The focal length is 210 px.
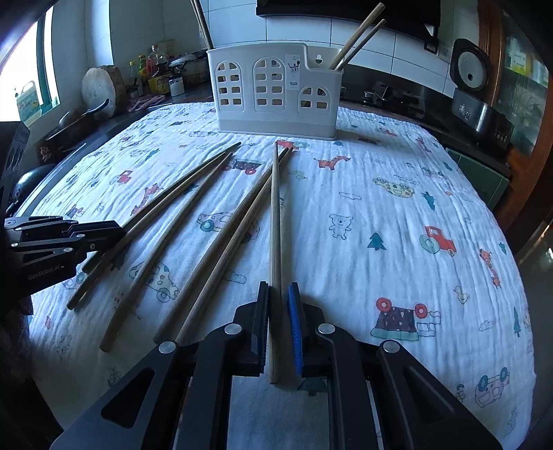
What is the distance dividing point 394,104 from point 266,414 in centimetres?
94.1

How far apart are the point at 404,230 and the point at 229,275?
15.0cm

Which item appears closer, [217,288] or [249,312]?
[249,312]

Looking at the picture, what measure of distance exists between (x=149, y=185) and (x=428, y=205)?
1.042ft

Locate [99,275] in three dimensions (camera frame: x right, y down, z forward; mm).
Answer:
(-150, 33, 133)

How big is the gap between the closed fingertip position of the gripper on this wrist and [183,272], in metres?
0.067

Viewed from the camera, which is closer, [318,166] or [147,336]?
[147,336]

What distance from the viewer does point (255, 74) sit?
0.743 ft

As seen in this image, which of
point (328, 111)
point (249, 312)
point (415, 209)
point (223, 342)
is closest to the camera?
point (223, 342)

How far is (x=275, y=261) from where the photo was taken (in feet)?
0.452

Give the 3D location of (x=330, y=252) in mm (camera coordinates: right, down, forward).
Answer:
(39, 12, 149)

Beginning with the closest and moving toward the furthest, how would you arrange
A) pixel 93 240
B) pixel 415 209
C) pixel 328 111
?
pixel 93 240 < pixel 415 209 < pixel 328 111

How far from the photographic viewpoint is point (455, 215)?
178mm

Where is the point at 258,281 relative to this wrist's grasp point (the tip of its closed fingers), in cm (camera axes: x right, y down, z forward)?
(-1.2, -0.7, 0.6)

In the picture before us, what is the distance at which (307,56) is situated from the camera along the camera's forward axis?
0.194 metres

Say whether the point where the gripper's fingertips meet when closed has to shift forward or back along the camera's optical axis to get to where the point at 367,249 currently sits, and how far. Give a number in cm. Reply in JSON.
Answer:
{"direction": "forward", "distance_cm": 2.1}

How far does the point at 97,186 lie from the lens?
226 mm

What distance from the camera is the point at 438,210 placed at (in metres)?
0.182

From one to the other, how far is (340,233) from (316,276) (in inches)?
1.74

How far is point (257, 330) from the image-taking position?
76 mm

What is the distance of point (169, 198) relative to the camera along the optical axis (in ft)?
0.618

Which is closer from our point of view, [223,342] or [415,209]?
[223,342]

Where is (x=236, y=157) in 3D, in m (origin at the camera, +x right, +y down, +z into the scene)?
(-0.047, -0.093, 0.240)

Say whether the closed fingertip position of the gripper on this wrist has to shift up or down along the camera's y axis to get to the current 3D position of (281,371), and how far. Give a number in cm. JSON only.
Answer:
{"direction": "down", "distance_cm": 3.6}

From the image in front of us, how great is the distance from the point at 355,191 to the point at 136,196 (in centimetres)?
23.7

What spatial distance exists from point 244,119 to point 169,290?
26.4 centimetres

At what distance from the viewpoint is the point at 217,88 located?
0.837ft
